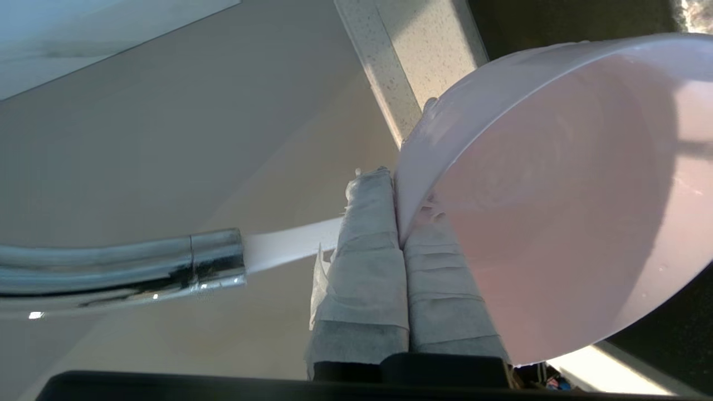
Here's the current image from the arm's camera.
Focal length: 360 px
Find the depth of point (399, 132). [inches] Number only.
20.6
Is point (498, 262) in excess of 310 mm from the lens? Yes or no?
no
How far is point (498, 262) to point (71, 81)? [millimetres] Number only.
503
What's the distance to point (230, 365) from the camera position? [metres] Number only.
0.486
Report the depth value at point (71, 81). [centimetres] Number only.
41.8
